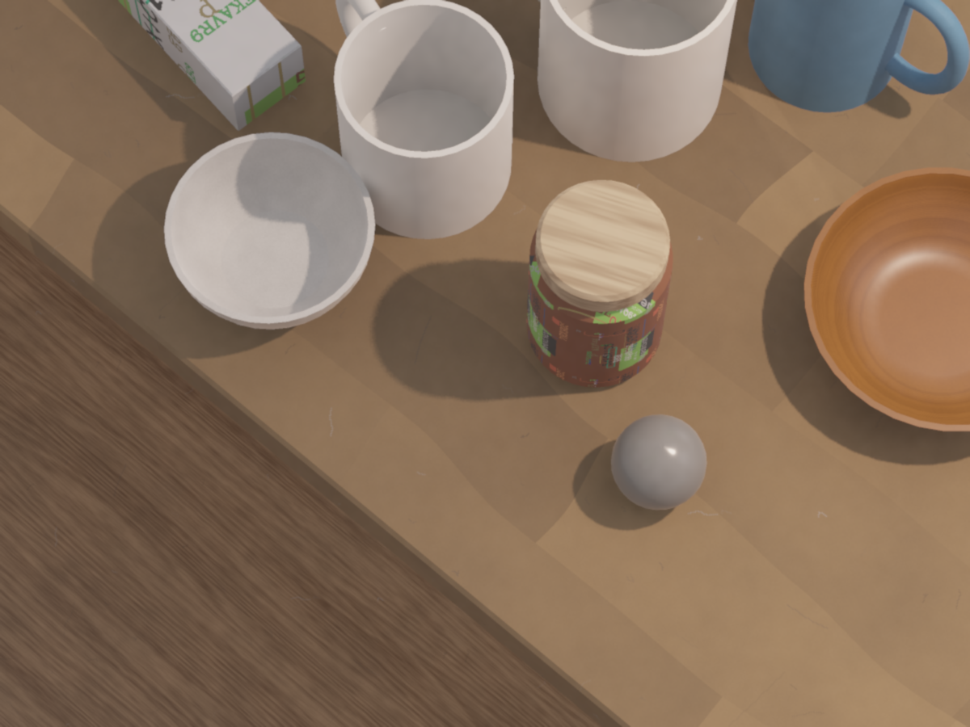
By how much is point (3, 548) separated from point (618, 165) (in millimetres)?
930

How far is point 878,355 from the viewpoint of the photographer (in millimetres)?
1272

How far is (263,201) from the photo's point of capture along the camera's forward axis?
1.30m

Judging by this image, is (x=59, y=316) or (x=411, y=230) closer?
(x=411, y=230)

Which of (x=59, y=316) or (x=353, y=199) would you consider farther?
(x=59, y=316)

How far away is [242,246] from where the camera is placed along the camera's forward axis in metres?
1.29

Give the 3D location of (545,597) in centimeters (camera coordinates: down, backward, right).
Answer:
(10.5, -123.2, 2.7)

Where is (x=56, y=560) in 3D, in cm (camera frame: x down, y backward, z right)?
(15.0, -209.9, -32.7)

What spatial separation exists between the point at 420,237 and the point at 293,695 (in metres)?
0.83

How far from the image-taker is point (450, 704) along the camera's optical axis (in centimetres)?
205.7

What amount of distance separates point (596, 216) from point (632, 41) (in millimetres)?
172

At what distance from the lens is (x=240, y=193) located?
1293mm

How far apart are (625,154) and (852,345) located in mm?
143

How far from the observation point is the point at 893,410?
4.059 feet

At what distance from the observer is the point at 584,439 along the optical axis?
126.0cm

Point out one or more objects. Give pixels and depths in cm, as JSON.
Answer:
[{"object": "ball", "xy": [659, 462], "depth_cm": 121.2}, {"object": "mug", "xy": [847, 50], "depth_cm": 126.7}]

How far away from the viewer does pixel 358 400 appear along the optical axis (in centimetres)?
126.8
